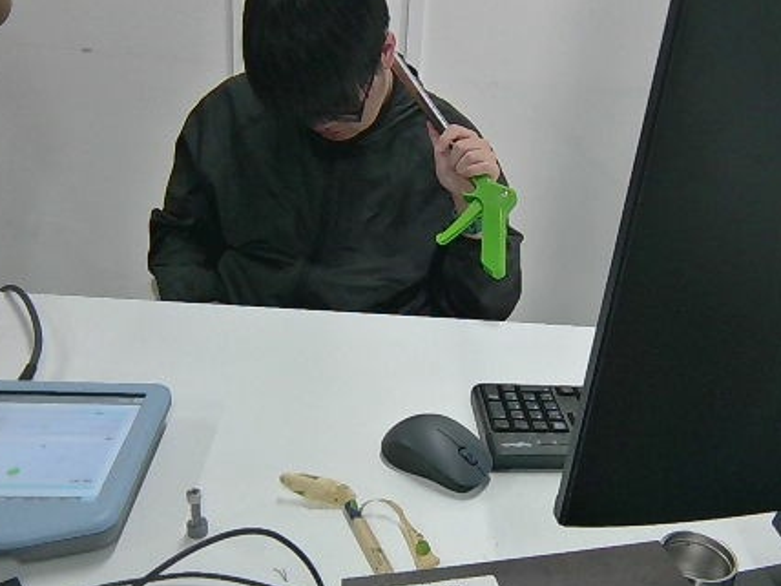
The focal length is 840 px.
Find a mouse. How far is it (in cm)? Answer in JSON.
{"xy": [429, 446], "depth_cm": 75.6}
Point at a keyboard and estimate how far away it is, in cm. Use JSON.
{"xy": [528, 422], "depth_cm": 82.7}
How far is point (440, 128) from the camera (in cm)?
115.8
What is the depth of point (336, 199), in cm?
129.1
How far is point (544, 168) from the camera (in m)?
2.261
